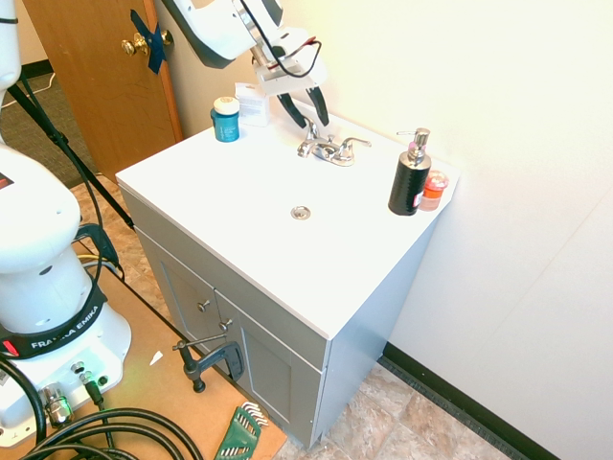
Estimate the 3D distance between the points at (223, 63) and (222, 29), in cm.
6.4
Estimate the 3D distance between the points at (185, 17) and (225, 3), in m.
0.083
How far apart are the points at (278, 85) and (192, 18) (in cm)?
26.6
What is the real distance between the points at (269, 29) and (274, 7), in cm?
3.7
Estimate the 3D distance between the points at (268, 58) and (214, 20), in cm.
14.4
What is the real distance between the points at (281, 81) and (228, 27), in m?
0.196
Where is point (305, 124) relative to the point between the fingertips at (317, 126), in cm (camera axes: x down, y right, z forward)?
-1.2, -3.0, 2.7
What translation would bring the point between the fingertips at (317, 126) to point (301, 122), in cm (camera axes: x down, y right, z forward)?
-1.5, -3.9, 2.0
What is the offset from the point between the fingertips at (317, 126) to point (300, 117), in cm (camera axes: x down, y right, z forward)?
-2.5, -4.1, 1.7
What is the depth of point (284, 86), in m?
0.841
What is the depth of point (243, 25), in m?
0.662
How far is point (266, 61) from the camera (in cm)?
78.4
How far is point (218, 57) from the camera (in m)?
0.692
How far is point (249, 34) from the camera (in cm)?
67.6
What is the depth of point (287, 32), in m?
0.768
